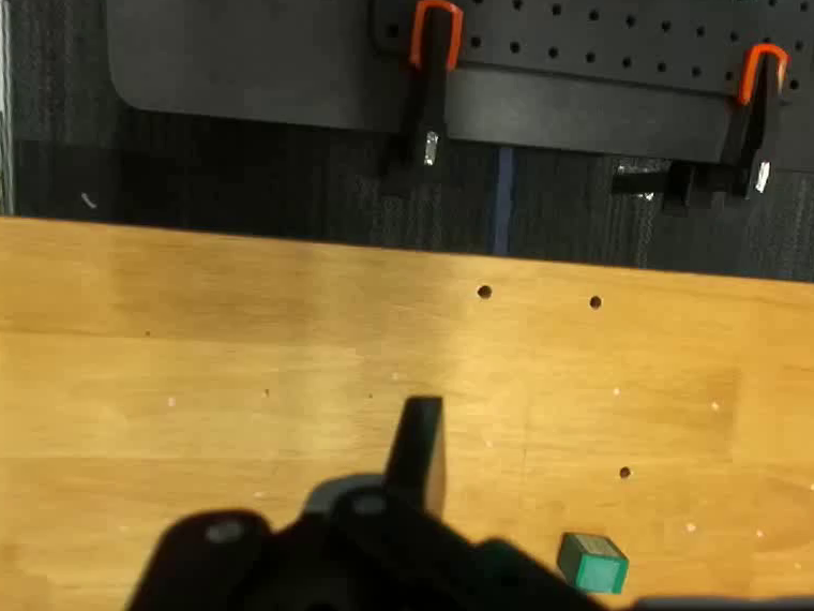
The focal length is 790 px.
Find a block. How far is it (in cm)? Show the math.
Pixel: (591, 563)
Endpoints: (557, 559), (627, 567)
Apparent size = √((627 − 557)² + (567 − 559)²) = 70 px
Actual size ≈ 5.3 cm
Depth = focal length × actual size / apparent size = 790 × 5.3 / 70 = 59.8 cm
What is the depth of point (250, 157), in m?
1.172
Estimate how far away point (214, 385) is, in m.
0.504
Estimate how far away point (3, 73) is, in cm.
103.4
